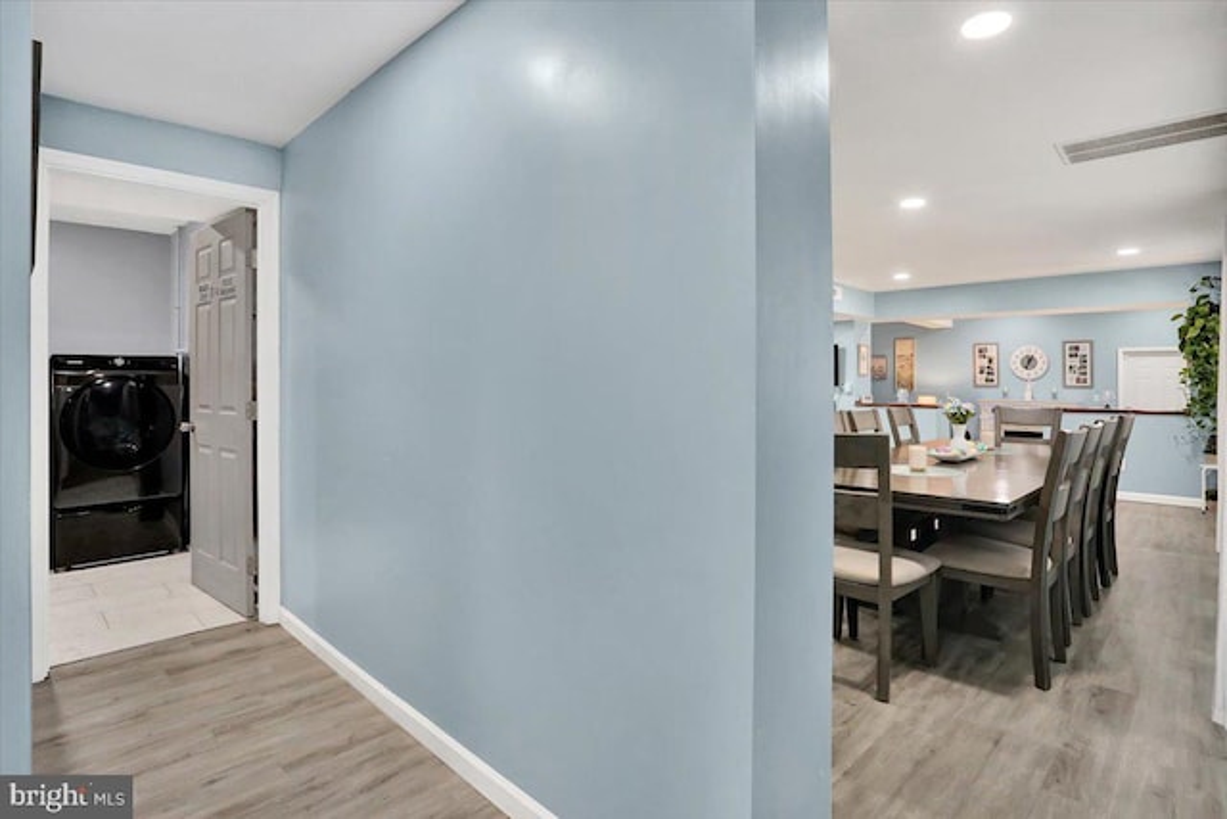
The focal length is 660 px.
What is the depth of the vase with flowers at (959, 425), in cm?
417.6
